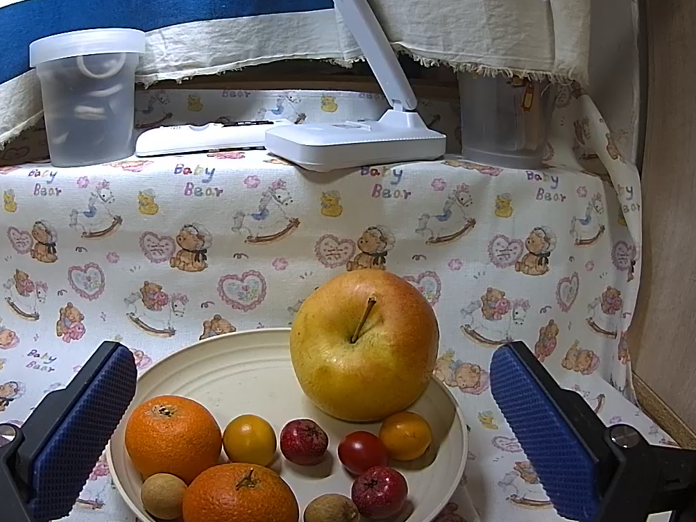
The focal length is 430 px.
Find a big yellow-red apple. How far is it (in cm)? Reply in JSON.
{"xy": [363, 380], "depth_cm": 20.7}
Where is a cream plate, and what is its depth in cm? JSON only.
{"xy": [236, 374], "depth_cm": 28.4}
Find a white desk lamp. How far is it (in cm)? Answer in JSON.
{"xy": [402, 135], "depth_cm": 31.0}
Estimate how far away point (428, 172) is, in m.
0.30
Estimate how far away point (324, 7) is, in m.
0.37
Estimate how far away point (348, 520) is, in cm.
15.5
